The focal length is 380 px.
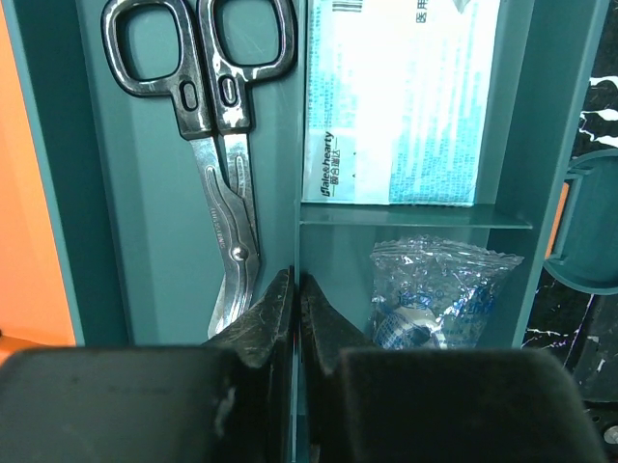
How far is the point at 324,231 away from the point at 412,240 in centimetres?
3.2

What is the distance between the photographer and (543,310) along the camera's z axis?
280 mm

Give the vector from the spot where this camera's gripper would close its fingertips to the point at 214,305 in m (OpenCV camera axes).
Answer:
(-0.034, 0.011, 0.008)

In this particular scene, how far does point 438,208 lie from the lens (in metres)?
0.131

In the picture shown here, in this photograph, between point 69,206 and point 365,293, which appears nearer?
point 69,206

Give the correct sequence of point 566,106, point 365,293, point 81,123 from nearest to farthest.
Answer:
1. point 566,106
2. point 81,123
3. point 365,293

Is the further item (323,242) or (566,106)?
(323,242)

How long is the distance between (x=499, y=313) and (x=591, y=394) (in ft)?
0.877

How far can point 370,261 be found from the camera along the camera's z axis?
0.479 ft

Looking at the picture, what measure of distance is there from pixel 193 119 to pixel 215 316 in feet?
0.261

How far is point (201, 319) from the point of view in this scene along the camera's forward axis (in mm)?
161

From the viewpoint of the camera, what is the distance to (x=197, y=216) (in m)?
0.142

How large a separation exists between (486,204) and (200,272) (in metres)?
0.111

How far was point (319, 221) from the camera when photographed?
121mm

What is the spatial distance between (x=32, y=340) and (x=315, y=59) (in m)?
0.192

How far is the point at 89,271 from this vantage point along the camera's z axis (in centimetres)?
13.5

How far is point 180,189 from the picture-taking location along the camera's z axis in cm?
13.9

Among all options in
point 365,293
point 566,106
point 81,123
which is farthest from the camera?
point 365,293

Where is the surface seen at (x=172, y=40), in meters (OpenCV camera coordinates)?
(-0.042, -0.063, 0.123)

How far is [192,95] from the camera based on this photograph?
126 millimetres

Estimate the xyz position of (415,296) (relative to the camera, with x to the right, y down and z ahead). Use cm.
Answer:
(4.1, 2.3, 13.7)

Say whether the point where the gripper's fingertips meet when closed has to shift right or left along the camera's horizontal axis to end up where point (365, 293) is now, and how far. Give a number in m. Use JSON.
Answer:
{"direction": "right", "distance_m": 0.027}

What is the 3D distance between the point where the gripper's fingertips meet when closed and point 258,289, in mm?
16

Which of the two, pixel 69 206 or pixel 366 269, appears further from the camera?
pixel 366 269

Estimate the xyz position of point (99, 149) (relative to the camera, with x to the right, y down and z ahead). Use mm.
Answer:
(-73, -30, 135)

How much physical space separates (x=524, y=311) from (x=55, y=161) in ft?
0.519

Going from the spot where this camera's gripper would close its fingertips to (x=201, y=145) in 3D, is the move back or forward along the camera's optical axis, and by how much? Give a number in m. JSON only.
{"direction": "back", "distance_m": 0.018}
